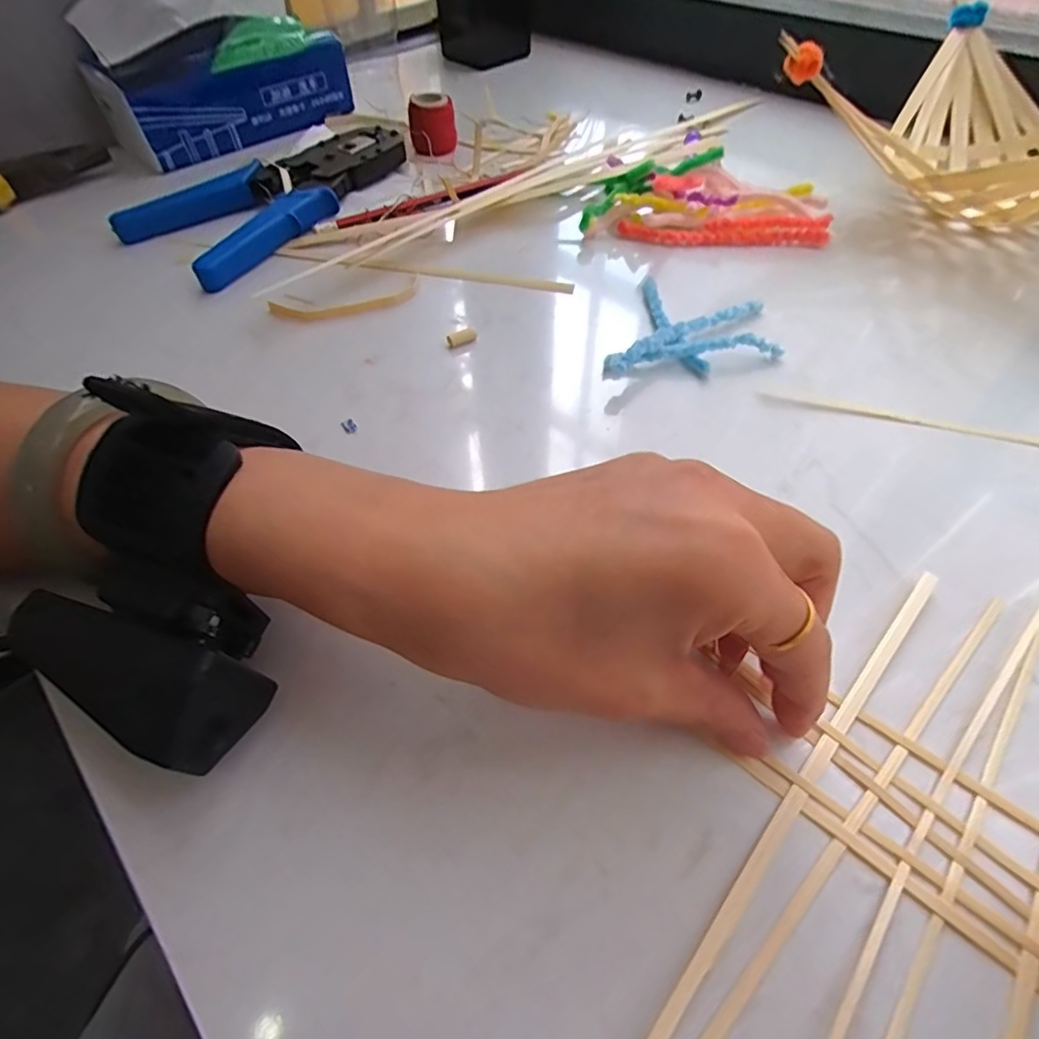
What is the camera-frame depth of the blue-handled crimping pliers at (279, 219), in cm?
36.9
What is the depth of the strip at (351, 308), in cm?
29.8
